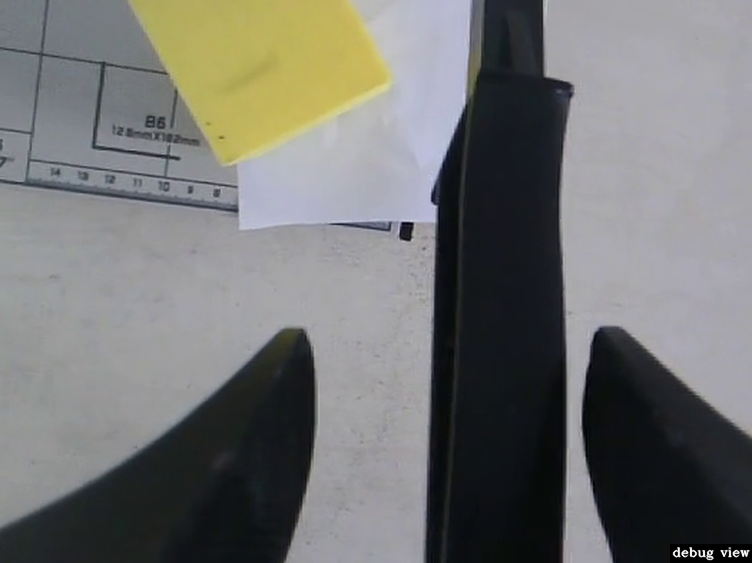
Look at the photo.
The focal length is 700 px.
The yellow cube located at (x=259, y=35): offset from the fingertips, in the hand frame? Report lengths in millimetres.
59 millimetres left, 40 millimetres up, 123 millimetres forward
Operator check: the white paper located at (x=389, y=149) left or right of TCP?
Left
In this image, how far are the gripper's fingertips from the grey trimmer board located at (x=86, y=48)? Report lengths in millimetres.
~225 millimetres
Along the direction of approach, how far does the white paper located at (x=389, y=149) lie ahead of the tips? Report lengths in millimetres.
~169 millimetres
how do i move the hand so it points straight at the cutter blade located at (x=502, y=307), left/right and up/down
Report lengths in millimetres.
8 millimetres right, 17 millimetres up
